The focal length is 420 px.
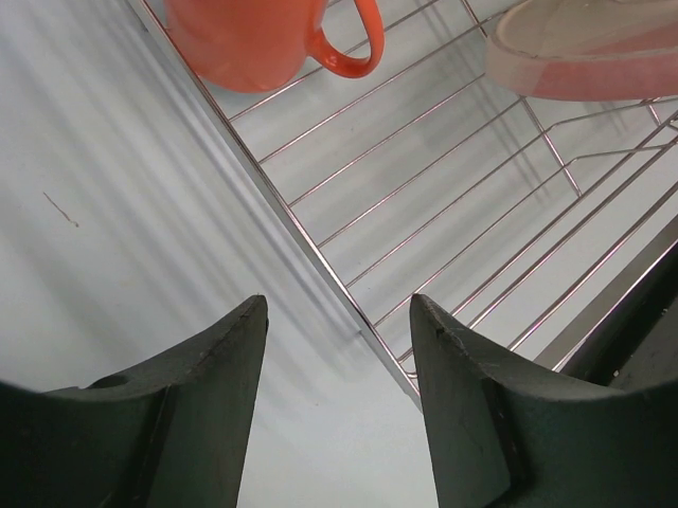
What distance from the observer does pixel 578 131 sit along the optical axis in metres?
0.34

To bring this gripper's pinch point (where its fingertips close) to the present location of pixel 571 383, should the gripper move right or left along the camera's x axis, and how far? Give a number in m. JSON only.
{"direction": "right", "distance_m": 0.042}

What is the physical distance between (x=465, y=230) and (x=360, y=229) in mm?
82

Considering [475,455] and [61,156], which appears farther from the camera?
[61,156]

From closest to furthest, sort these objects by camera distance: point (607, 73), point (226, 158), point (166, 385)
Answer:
point (166, 385)
point (607, 73)
point (226, 158)

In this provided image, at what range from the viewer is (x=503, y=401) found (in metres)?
0.07

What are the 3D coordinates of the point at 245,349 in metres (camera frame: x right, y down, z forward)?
(-0.027, 0.028, 0.115)

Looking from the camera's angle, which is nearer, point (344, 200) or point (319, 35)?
point (319, 35)

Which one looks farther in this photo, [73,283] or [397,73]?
[397,73]

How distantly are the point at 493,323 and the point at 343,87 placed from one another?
0.20 meters

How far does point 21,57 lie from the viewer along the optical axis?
0.750ft

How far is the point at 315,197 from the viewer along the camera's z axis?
0.27 m

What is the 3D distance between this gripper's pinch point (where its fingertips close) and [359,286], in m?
0.13

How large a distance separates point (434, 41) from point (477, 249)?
0.511ft

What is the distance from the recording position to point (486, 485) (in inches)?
2.93

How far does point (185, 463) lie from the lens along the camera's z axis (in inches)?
2.84

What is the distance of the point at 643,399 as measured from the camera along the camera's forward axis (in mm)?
40

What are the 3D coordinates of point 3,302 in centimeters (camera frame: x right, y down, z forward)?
(-18.3, 2.9, 22.0)

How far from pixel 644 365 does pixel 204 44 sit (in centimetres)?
41.3

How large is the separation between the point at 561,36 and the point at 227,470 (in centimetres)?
26.0

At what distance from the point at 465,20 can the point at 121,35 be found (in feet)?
0.78

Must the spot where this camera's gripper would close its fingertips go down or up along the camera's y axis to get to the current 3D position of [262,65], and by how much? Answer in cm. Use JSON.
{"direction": "up", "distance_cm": 11.6}

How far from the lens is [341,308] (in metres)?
0.28

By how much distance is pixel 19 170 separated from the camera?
8.89 inches

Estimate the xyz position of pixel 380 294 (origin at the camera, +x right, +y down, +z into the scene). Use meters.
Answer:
(0.026, 0.031, 0.284)

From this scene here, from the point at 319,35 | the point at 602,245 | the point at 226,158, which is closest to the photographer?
the point at 319,35

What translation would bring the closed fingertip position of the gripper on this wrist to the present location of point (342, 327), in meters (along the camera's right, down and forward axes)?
(0.001, 0.034, 0.125)
